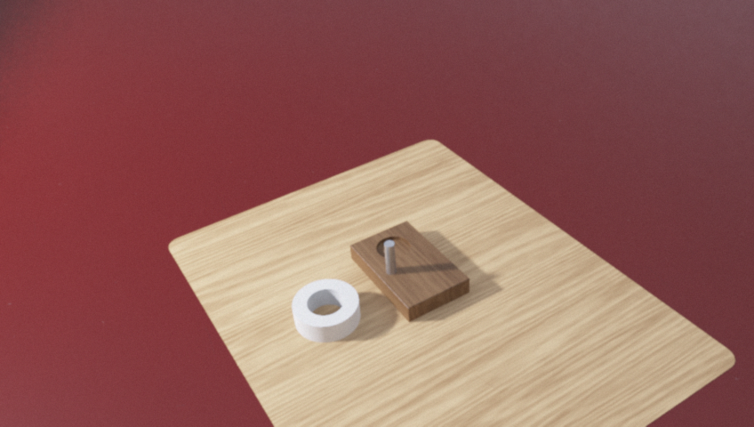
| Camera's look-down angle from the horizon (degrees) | 37 |
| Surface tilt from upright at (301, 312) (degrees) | 90 |
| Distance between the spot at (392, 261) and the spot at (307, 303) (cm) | 8.2 |
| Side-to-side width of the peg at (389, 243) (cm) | 0.9 |
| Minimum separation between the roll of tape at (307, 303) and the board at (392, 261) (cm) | 2.7 |
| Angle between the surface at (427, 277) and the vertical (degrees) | 90 |
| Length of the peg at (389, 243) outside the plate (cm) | 3.2 |
